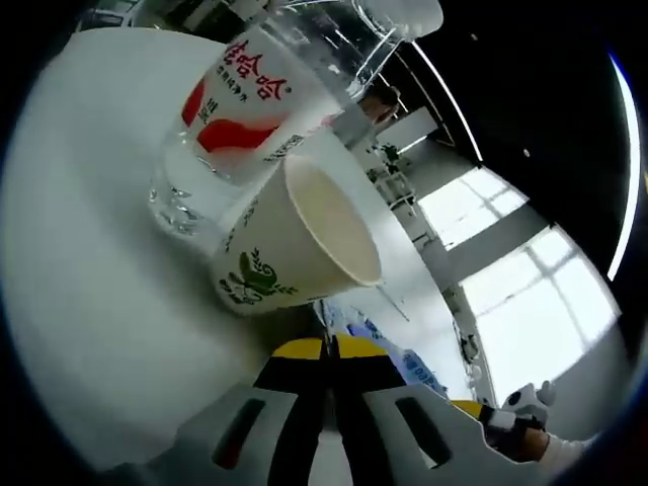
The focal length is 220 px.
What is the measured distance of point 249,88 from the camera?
0.053 metres

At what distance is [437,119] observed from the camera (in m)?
4.478

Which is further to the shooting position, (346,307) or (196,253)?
(346,307)

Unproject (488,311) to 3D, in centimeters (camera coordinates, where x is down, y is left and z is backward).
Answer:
(83.9, -187.8, -192.8)

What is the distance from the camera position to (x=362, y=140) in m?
0.867

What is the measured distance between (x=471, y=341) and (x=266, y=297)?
5.392 feet

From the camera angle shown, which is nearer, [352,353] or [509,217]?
[352,353]

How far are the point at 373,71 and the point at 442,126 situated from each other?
235.53 inches

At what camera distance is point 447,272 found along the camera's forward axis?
141.7 centimetres

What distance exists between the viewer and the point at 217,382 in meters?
0.082

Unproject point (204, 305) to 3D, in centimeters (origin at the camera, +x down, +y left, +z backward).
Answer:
(3.6, 7.1, -10.1)

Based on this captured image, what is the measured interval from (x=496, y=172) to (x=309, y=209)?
4695 millimetres

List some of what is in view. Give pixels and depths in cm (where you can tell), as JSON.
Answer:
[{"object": "paper cup", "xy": [295, 238], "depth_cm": 7.3}, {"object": "clear water bottle", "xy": [254, 112]}]

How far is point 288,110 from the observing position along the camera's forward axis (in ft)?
0.201

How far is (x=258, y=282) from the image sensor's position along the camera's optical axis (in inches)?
3.51

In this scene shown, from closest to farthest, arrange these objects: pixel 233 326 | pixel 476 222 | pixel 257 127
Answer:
pixel 257 127, pixel 233 326, pixel 476 222

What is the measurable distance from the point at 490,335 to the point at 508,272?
86.0 cm

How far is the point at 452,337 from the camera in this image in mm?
854
